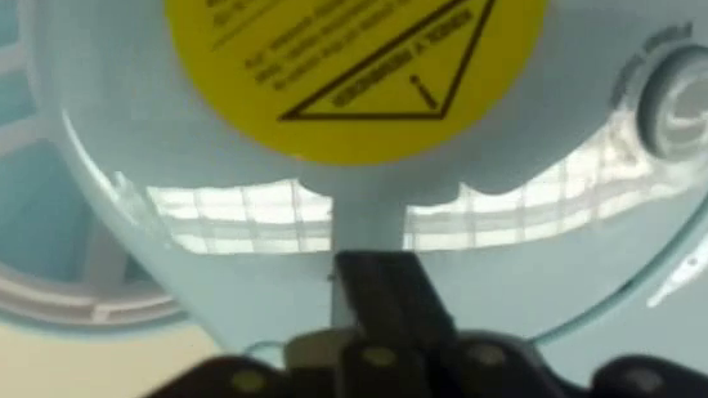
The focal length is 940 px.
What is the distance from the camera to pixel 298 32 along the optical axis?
0.17 m

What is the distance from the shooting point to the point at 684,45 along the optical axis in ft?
0.58

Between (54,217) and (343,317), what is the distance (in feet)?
0.31

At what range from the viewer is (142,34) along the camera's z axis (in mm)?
174

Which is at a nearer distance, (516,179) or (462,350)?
(462,350)

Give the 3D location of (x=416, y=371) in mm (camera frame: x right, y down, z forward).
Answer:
(8, 23, 127)

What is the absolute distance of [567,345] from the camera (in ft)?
0.67

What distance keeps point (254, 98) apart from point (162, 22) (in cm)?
2.3

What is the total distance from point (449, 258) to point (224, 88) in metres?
0.06

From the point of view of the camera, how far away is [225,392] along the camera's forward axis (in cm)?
11.7

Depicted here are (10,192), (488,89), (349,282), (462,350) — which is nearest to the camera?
(462,350)

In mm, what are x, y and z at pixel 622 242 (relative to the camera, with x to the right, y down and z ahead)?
(51, 9, 195)

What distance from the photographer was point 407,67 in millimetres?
178

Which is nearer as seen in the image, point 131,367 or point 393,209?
point 393,209

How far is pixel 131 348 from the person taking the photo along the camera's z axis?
17.59 inches

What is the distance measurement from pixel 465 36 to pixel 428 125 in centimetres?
1.8

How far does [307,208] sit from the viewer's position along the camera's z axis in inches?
7.52

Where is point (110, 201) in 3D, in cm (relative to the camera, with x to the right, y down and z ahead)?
(-5.1, 0.1, 19.1)

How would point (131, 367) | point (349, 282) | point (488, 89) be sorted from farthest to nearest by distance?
1. point (131, 367)
2. point (488, 89)
3. point (349, 282)

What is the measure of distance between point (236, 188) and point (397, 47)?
43mm

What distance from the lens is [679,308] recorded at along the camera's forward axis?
0.20 metres

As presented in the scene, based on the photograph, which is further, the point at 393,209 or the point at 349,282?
the point at 393,209

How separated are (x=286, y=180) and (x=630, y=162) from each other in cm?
6.4
